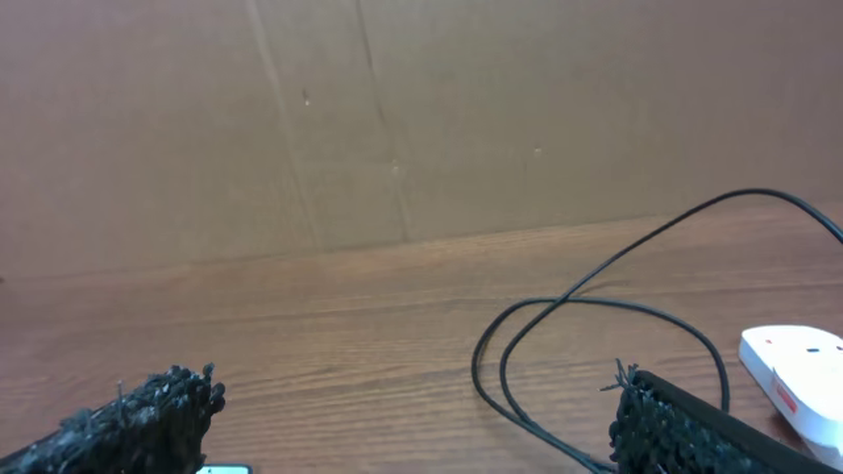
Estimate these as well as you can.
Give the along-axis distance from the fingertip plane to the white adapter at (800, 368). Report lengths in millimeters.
About 133mm.
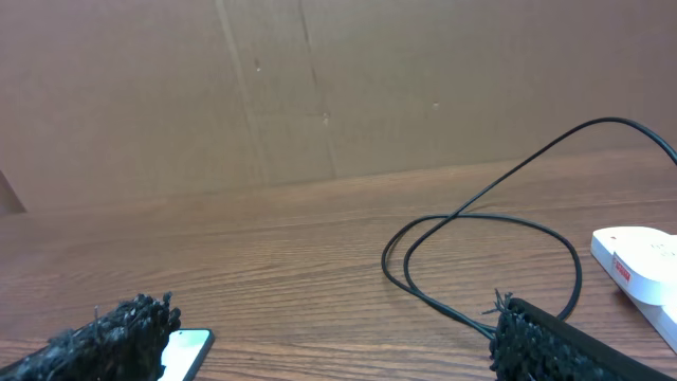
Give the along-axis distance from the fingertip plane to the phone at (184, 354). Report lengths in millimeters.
About 159mm.
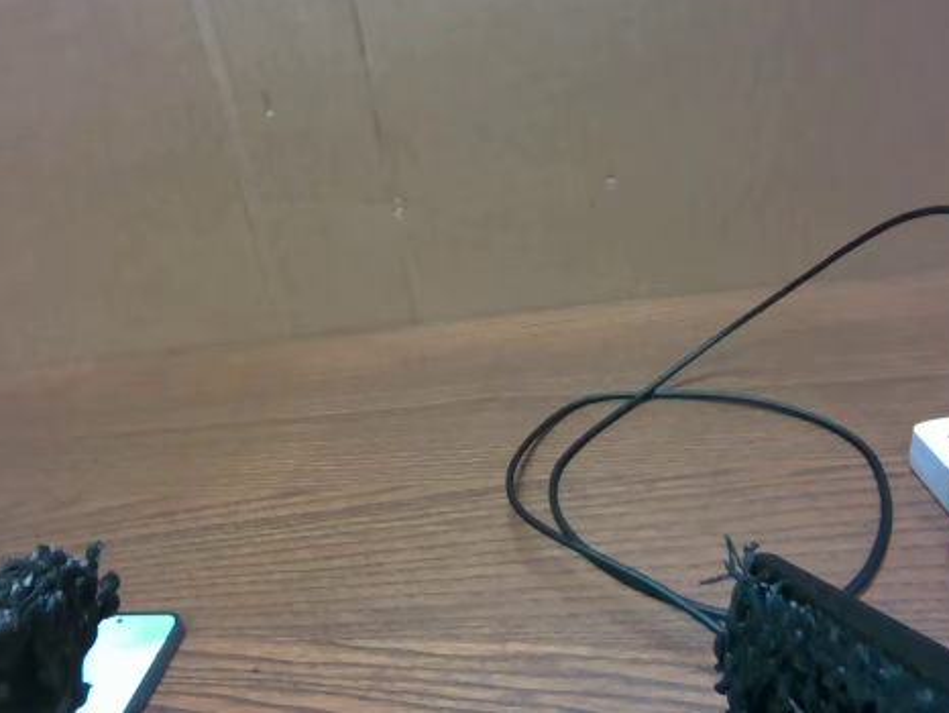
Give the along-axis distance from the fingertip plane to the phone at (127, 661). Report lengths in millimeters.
About 159mm.
